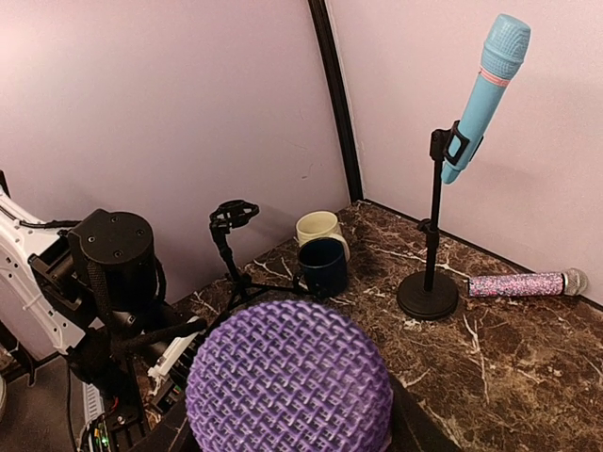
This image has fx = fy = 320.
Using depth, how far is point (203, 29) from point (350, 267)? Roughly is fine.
596 millimetres.
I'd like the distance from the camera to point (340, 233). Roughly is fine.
664 millimetres.
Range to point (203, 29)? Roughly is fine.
578 millimetres.
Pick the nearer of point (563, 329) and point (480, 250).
Point (563, 329).
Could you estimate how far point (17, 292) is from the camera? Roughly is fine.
353 millimetres.
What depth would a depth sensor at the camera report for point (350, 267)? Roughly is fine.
665 millimetres.
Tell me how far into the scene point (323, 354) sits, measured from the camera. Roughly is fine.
61 millimetres.
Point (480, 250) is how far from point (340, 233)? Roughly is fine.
316 millimetres.
